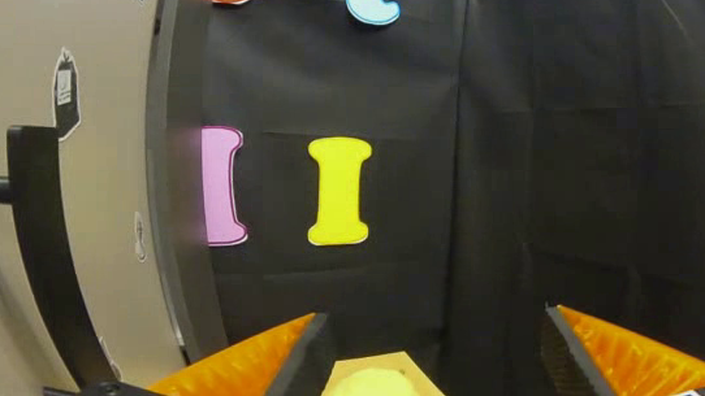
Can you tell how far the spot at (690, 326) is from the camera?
34.4 cm.
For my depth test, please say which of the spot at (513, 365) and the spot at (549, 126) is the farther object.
The spot at (513, 365).
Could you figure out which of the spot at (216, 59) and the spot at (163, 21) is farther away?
The spot at (216, 59).
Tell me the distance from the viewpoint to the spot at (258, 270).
70.2 cm.
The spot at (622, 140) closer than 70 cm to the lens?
Yes.
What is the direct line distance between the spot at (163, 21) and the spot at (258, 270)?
53.2 cm.
